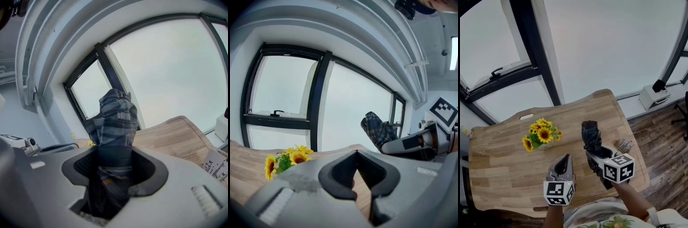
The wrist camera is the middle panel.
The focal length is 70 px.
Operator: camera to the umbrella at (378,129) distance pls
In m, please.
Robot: It's 0.151m away.
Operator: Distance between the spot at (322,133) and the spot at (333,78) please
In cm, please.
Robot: They're about 71.6cm apart.
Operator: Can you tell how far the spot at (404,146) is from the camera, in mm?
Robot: Around 87mm.
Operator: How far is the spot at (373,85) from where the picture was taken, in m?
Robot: That's 1.110m.
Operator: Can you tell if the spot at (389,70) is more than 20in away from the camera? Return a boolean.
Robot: True
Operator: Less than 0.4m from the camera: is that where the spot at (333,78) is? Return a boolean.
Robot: False
